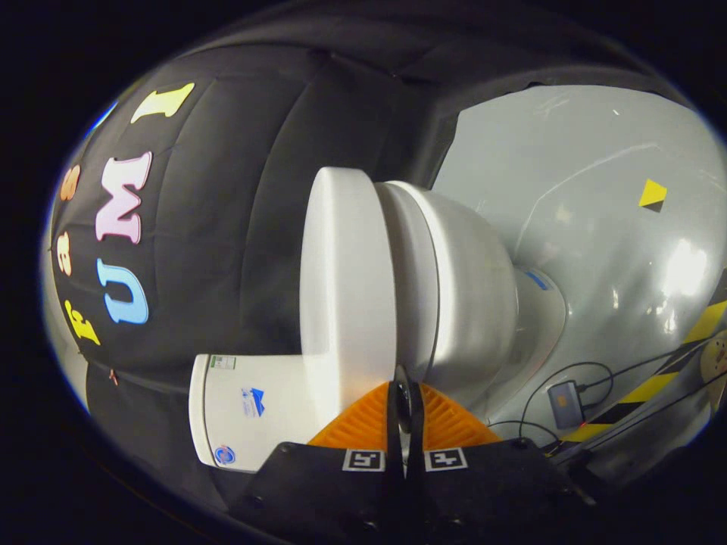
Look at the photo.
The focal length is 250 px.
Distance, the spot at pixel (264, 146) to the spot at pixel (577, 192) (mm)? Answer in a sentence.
Measured point to point, the spot at pixel (264, 146) and the spot at pixel (577, 192) are 748 mm apart.
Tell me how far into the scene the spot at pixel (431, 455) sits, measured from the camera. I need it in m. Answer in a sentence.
The spot at pixel (431, 455) lies at roughly 0.060 m from the camera.
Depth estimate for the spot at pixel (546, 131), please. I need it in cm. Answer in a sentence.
The spot at pixel (546, 131) lies at roughly 31.6 cm from the camera.
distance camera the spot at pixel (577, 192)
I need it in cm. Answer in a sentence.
The distance between the lens and the spot at pixel (577, 192) is 27.3 cm.
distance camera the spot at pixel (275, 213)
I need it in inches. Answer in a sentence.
The depth of the spot at pixel (275, 213) is 27.6 in.
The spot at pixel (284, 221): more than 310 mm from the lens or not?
yep
